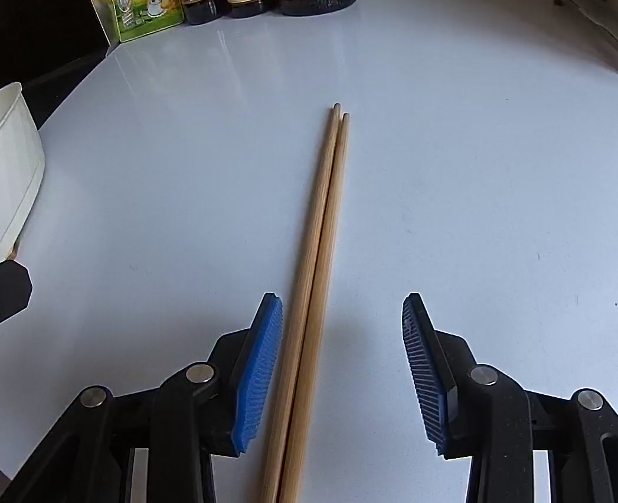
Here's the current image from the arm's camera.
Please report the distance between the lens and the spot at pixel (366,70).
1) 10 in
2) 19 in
1)
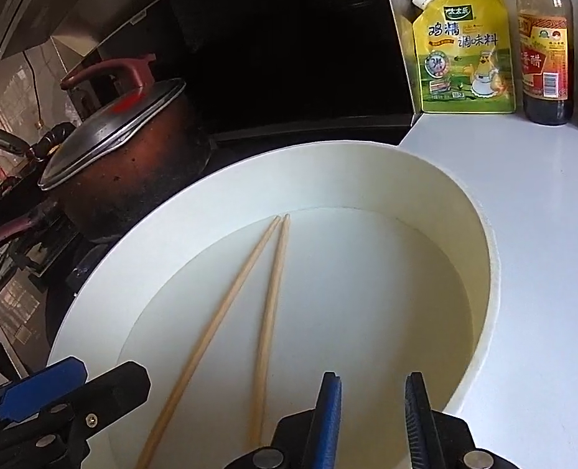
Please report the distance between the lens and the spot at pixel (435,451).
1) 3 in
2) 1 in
1)
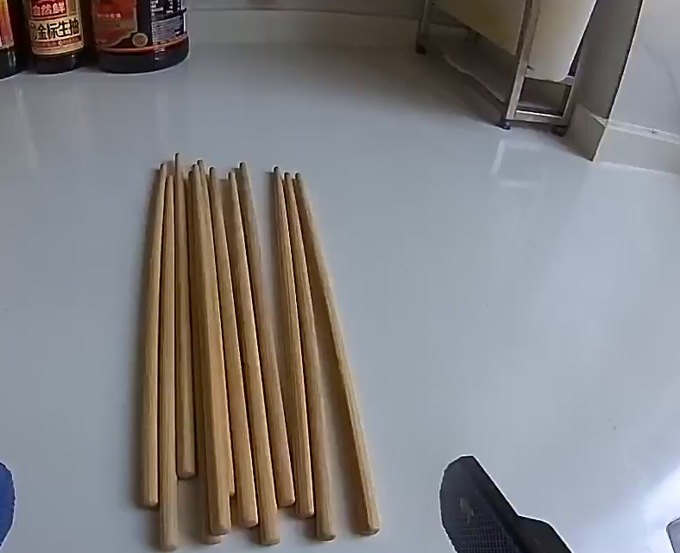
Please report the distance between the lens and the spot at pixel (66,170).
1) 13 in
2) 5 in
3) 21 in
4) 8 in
1)
